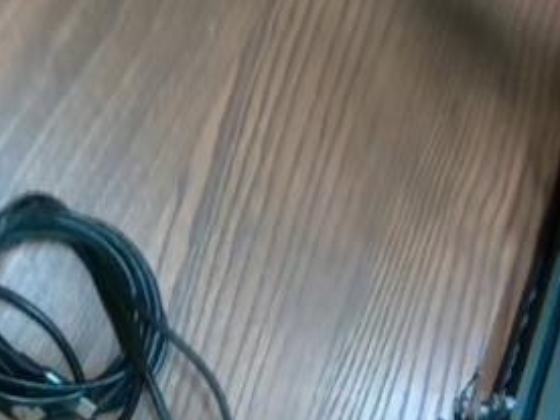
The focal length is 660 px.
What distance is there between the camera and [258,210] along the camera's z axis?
0.37 m

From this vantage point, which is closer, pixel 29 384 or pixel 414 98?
pixel 29 384

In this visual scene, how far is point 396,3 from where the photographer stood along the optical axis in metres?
0.43

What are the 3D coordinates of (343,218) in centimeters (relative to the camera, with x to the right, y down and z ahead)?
(3.3, 0.4, 38.3)

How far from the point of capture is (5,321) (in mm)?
307

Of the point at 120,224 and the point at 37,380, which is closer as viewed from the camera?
the point at 37,380

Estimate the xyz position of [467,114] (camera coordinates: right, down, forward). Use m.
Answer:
(0.109, -0.057, 0.426)

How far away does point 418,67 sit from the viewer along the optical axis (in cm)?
42.2

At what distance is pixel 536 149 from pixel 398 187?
97 mm

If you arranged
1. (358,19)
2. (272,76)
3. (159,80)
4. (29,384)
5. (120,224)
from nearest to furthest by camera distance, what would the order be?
1. (29,384)
2. (120,224)
3. (159,80)
4. (272,76)
5. (358,19)

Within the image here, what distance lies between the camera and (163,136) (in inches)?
14.04

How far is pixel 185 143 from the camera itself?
0.36 meters

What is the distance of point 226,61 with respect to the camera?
0.38 m

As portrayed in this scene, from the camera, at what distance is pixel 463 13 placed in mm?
442

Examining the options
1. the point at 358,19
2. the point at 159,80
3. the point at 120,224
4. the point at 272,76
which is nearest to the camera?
the point at 120,224

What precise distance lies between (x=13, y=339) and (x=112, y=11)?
0.19 metres

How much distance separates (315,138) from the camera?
1.271 ft

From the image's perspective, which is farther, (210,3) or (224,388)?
(210,3)

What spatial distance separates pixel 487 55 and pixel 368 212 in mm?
134

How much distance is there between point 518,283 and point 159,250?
0.685ft

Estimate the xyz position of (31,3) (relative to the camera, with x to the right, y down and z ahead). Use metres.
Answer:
(-0.137, -0.116, 0.346)

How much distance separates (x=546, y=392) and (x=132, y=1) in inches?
12.27

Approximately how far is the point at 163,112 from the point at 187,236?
70 mm
